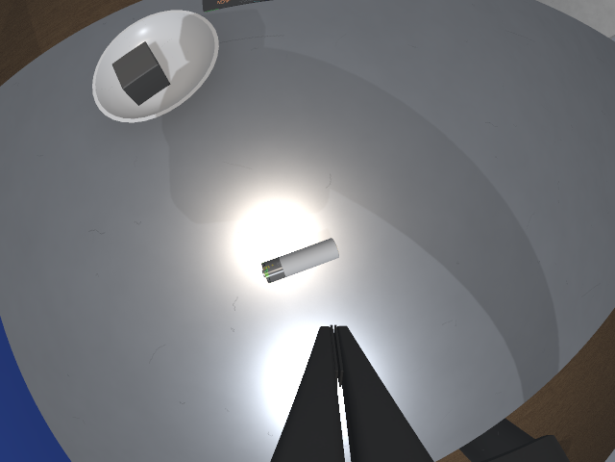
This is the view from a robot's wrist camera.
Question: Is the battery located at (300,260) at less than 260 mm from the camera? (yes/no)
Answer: Yes

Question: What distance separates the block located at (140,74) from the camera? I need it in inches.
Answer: 5.8 in

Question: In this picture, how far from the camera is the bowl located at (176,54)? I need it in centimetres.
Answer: 18.0 cm

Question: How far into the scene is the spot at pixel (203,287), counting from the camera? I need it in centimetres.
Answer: 18.4 cm

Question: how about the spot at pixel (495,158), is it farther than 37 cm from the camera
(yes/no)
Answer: No

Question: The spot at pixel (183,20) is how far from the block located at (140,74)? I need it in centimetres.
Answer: 7.1 cm

